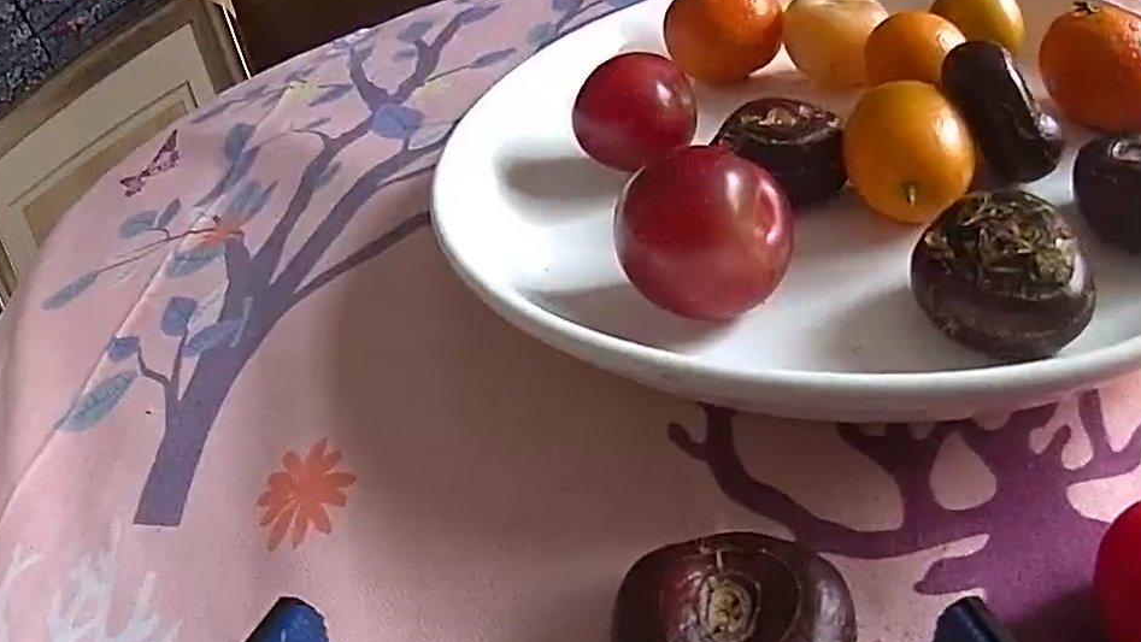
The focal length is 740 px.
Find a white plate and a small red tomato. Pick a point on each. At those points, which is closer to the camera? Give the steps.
White plate: at (519, 207), depth ≈ 22.0 cm
Small red tomato: at (700, 224), depth ≈ 15.3 cm
Comparison: 15.3 < 22.0
Closer: small red tomato
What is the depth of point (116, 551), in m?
0.188
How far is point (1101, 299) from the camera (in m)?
0.151
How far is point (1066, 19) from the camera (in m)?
0.184
